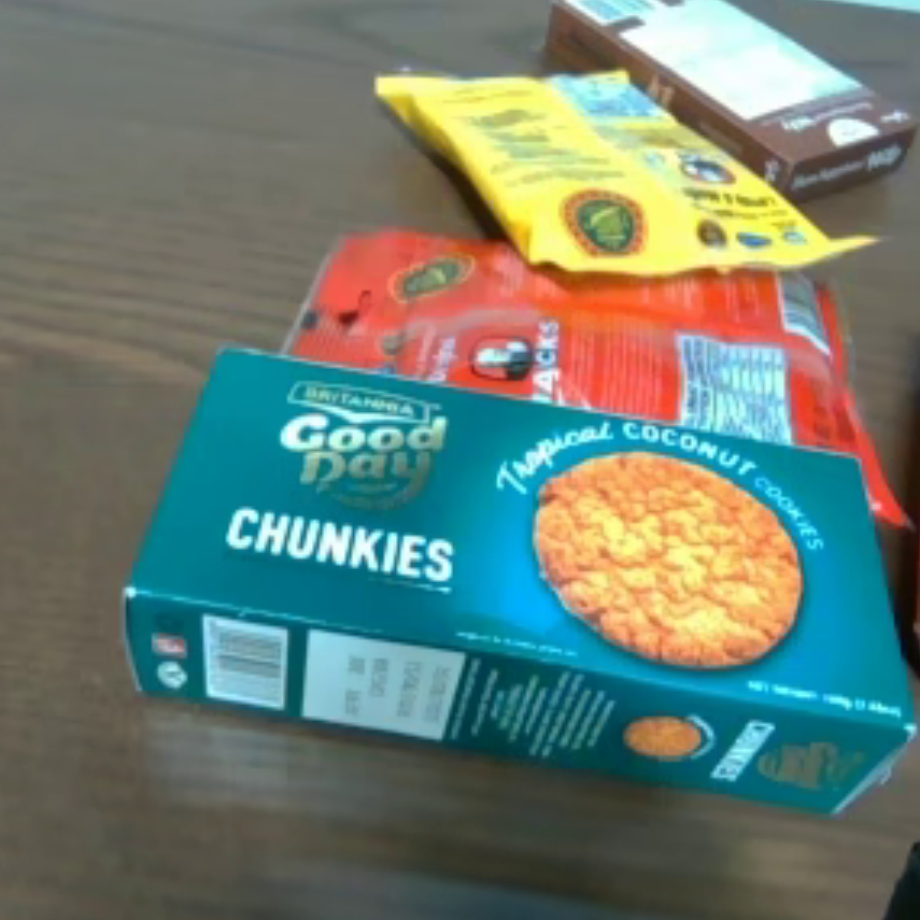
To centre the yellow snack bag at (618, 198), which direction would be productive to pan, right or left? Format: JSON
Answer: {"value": "right"}
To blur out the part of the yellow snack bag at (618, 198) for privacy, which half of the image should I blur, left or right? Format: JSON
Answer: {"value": "right"}
